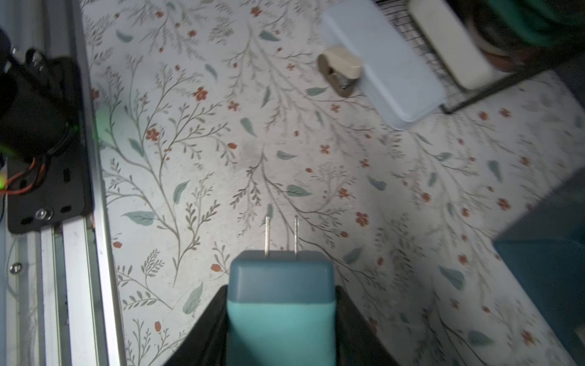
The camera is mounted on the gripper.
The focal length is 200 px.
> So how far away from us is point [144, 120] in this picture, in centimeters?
25.8
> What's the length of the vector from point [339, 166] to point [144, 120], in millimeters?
255
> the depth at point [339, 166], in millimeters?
270
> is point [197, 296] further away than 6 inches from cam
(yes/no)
yes
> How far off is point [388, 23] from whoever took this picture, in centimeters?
30.8
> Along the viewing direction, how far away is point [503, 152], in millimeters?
305
